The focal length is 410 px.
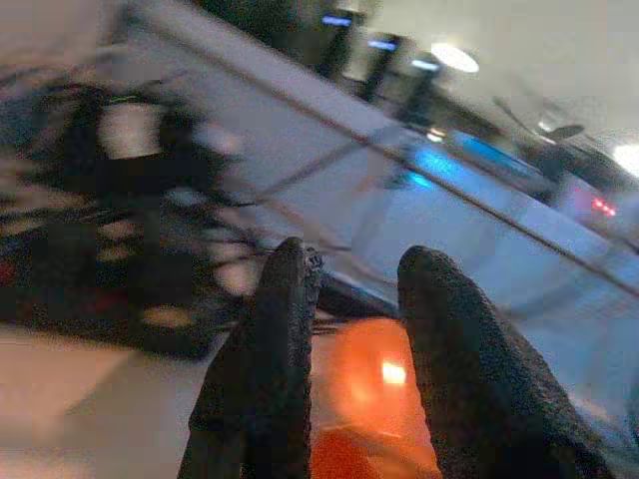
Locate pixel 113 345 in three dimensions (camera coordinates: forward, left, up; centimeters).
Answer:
(22.5, 11.7, -5.9)

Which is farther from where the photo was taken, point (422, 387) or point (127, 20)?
point (127, 20)

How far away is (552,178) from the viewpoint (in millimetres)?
529

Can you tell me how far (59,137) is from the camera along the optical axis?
0.340 meters

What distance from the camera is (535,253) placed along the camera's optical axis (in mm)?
499

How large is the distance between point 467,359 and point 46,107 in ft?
1.384

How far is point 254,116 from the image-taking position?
478mm

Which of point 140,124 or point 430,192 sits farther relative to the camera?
point 430,192

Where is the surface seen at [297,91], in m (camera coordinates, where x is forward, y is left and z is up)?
(0.464, 0.030, 0.173)

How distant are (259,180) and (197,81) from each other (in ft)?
0.447

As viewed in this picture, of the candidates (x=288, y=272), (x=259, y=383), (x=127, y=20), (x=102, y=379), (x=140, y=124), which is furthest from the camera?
(x=127, y=20)

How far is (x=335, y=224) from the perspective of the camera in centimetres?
50.1

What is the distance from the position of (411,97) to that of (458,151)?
0.107 meters

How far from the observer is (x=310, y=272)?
0.091 meters

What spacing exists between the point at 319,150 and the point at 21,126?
293 mm

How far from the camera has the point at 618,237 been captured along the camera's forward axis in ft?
1.570

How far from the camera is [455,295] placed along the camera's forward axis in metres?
0.076

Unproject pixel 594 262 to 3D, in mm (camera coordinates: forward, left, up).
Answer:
(491, -334, -27)

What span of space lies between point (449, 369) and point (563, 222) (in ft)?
1.613

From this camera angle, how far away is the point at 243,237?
17.74 inches

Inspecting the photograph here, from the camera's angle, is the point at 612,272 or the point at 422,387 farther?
the point at 612,272

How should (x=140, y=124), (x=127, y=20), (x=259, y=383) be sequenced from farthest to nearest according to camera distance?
1. (x=127, y=20)
2. (x=140, y=124)
3. (x=259, y=383)

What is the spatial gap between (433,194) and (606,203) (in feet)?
0.737
